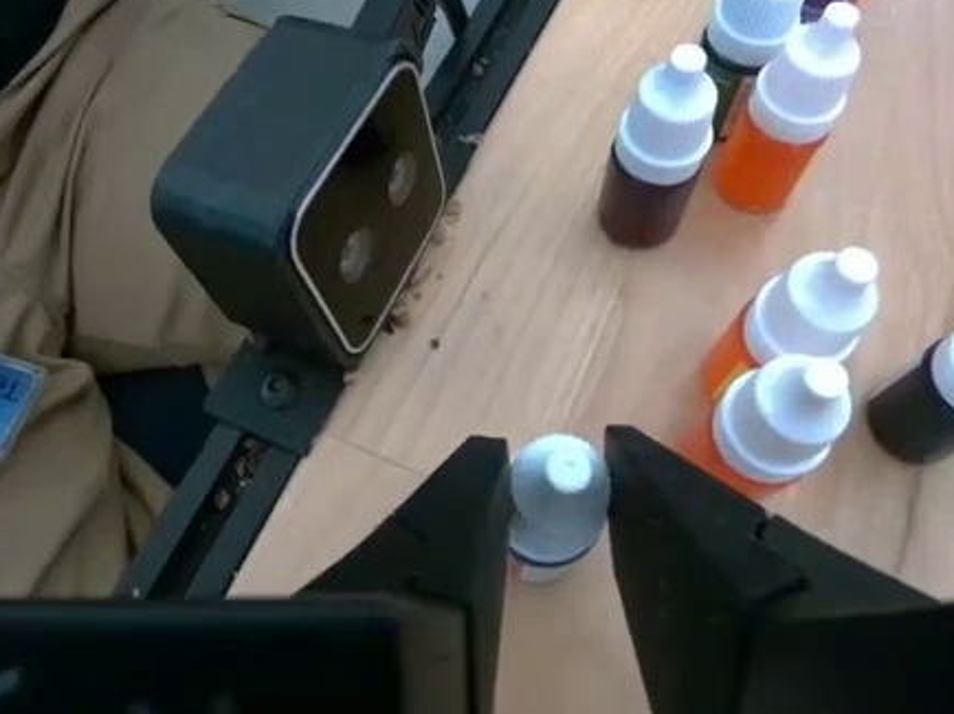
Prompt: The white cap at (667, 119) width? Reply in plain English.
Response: I'd put it at 1.6 centimeters.

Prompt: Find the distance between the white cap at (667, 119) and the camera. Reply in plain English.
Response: Around 12.5 centimeters.

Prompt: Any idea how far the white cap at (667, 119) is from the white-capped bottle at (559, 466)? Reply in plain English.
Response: approx 6.6 centimeters

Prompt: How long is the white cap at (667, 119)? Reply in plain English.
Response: I make the white cap at (667, 119) about 2.5 centimeters.

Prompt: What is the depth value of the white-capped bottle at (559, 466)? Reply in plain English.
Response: Roughly 10.0 centimeters.

